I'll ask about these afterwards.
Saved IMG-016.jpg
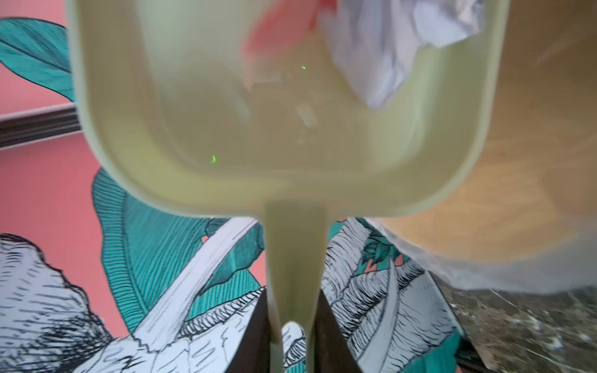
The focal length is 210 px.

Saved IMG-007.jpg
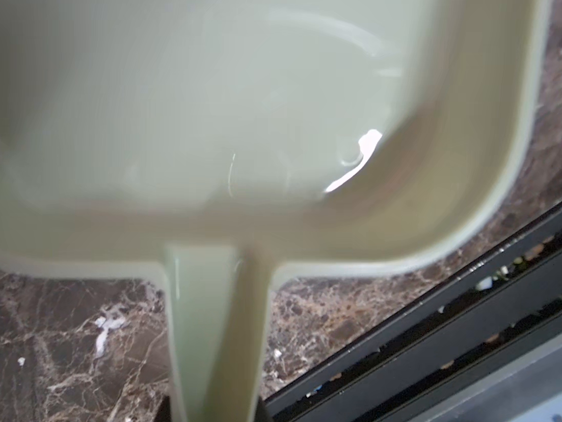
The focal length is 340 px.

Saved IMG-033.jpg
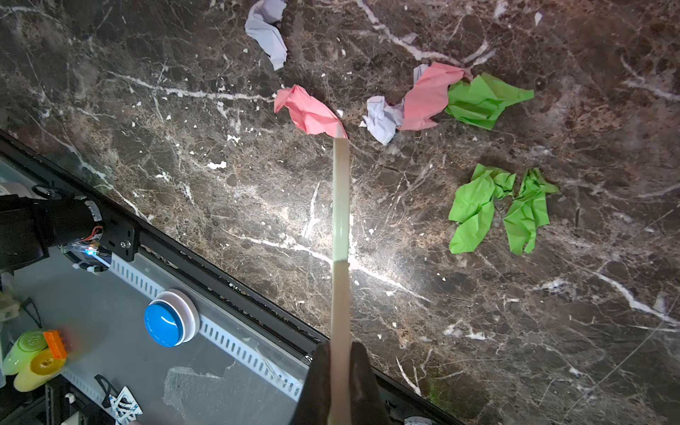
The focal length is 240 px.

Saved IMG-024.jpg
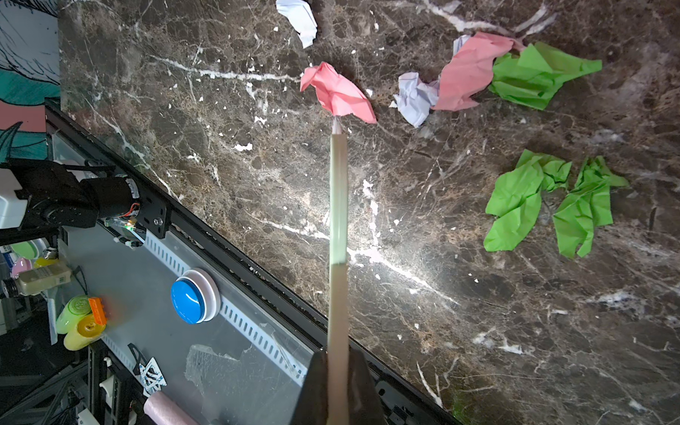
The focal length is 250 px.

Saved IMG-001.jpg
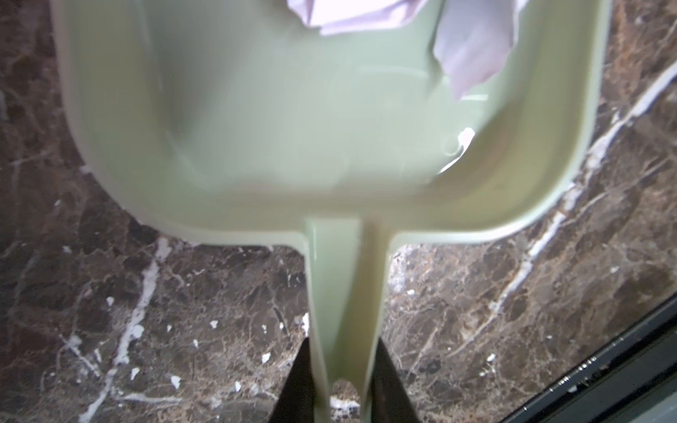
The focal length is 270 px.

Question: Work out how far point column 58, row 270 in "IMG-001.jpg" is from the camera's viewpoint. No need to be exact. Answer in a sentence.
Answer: Seen from the camera, point column 58, row 270 in "IMG-001.jpg" lies at a depth of 6 inches.

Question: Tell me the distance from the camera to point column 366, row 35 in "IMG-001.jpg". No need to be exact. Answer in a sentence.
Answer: The estimated depth of point column 366, row 35 in "IMG-001.jpg" from the camera is 3 inches.

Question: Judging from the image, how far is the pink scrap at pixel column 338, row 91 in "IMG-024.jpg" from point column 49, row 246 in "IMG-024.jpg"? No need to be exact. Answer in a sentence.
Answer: The direct distance between the pink scrap at pixel column 338, row 91 in "IMG-024.jpg" and point column 49, row 246 in "IMG-024.jpg" works out to 34 inches.

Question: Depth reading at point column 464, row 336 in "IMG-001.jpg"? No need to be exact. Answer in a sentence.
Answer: The distance between the lens and point column 464, row 336 in "IMG-001.jpg" is 6 inches.

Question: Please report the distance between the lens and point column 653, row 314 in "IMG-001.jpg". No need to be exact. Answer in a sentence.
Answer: From the lens, point column 653, row 314 in "IMG-001.jpg" is about 6 inches away.

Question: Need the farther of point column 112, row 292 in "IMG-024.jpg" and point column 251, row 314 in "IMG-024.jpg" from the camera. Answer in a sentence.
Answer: In terms of distance to the camera, between point column 112, row 292 in "IMG-024.jpg" and point column 251, row 314 in "IMG-024.jpg" the larger belongs to point column 112, row 292 in "IMG-024.jpg".

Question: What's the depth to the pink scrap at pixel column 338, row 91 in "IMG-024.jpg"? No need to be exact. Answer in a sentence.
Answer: The pink scrap at pixel column 338, row 91 in "IMG-024.jpg" has a depth from the camera of 10 inches.

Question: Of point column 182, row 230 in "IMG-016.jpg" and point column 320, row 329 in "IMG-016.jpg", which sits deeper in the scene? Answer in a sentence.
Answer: As for point column 182, row 230 in "IMG-016.jpg" and point column 320, row 329 in "IMG-016.jpg", the farther away is point column 182, row 230 in "IMG-016.jpg".

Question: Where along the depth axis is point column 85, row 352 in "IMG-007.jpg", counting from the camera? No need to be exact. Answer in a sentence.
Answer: The photo places point column 85, row 352 in "IMG-007.jpg" at a depth of 6 inches.

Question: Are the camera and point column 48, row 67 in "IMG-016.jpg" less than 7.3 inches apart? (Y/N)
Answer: N

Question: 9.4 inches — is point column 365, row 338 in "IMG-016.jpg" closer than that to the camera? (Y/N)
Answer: N

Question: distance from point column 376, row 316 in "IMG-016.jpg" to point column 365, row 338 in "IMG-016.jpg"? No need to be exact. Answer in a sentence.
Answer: In the real scene, point column 376, row 316 in "IMG-016.jpg" and point column 365, row 338 in "IMG-016.jpg" are separated by 2 inches, point to point.

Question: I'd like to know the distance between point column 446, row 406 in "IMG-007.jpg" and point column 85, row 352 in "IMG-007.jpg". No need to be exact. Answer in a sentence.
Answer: Going straight from point column 446, row 406 in "IMG-007.jpg" to point column 85, row 352 in "IMG-007.jpg" covers 7 inches.

